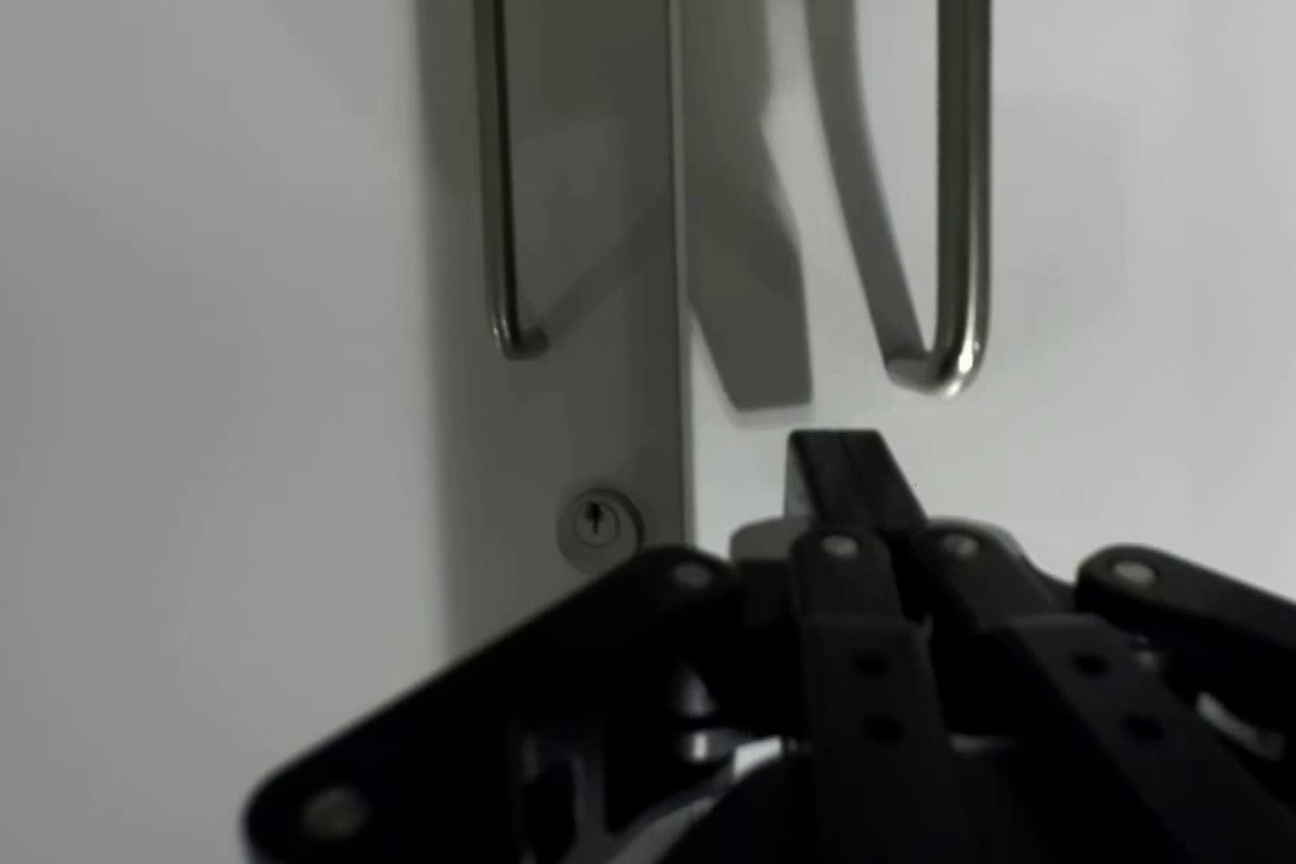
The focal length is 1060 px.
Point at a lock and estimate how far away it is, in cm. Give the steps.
Pixel: (596, 527)
Opposite edges: (558, 547), (637, 508)
Size in the image = sqrt((637 - 558)^2 + (547 - 508)^2) = 88 px
Physical size: about 2.5 cm
Depth = focal length * physical size / size in the image = 1060 * 2.5 / 88 = 30.1 cm
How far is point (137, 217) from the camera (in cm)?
29.7
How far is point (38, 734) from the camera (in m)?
0.327
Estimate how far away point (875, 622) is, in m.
0.105
